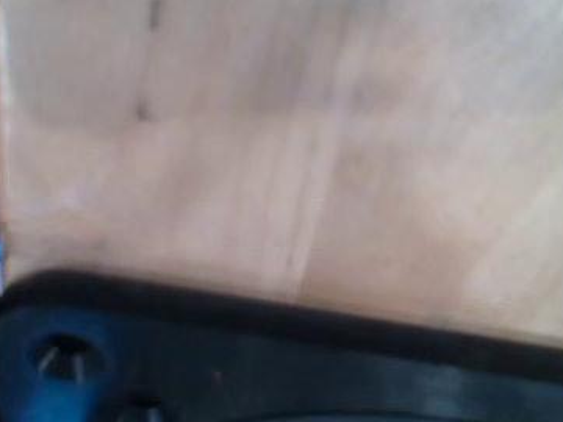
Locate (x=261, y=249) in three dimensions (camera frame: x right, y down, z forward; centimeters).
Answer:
(-0.3, 0.5, 12.7)

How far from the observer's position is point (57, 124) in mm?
114

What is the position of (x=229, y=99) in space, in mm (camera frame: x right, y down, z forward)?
(-6, -13, 110)

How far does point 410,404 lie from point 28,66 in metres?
0.072

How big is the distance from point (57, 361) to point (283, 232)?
0.040 meters

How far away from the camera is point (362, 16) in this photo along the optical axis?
0.335ft

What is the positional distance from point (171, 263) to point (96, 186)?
1.6 cm

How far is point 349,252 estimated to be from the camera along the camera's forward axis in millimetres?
126

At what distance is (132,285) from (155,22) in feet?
0.140

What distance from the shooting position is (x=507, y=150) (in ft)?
0.373

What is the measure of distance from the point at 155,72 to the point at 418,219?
1.51 inches

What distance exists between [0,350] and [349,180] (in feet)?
0.188

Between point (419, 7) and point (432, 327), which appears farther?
point (432, 327)

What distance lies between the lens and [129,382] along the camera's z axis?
0.458 ft

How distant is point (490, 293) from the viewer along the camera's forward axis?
13.1 cm

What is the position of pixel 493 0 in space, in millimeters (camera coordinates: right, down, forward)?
(22, -22, 100)

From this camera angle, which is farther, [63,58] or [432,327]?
[432,327]

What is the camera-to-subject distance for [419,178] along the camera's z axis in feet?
0.384

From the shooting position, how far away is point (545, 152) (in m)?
0.114

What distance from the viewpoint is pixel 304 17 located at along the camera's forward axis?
0.102 m

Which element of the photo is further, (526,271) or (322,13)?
(526,271)
